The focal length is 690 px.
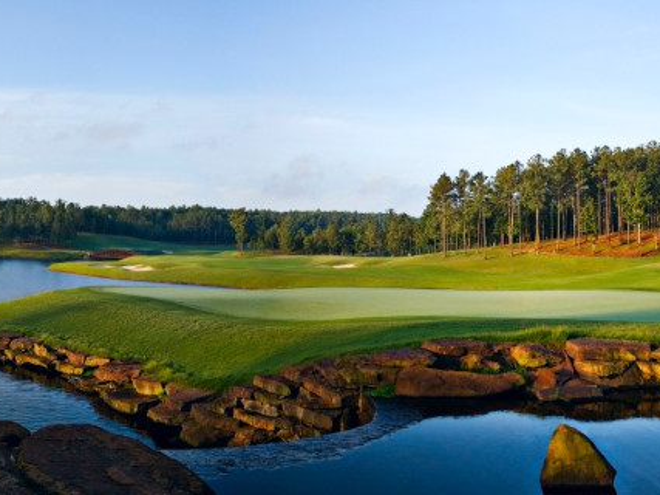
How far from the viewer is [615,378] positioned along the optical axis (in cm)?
2132

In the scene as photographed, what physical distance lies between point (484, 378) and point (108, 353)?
15.9 m

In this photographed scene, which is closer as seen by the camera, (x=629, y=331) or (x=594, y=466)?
(x=594, y=466)

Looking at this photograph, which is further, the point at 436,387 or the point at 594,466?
the point at 436,387

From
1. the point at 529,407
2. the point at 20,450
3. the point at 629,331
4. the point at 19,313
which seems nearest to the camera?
the point at 20,450

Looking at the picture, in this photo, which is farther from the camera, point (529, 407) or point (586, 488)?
point (529, 407)

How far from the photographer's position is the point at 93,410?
72.9 feet

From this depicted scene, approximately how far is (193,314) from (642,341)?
19759 millimetres

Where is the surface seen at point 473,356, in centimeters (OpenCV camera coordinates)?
(447, 342, 2194)

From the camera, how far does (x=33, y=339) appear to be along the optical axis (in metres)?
32.5

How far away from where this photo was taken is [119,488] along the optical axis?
1096cm

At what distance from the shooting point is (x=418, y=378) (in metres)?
20.6

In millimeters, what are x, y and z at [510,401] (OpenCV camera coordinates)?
(5036, 4315, 19732)

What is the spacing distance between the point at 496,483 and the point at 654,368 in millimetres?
10406

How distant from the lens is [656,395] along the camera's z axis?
812 inches

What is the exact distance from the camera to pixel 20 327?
118 feet

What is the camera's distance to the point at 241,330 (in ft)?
92.7

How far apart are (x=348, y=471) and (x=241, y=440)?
4.65 metres

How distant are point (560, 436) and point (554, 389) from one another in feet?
22.0

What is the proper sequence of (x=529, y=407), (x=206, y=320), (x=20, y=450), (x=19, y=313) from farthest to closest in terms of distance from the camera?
(x=19, y=313), (x=206, y=320), (x=529, y=407), (x=20, y=450)

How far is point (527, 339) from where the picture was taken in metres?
23.6

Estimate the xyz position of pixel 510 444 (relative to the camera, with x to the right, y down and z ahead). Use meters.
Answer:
(4.08, 4.48, 15.99)

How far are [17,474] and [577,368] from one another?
16407 millimetres
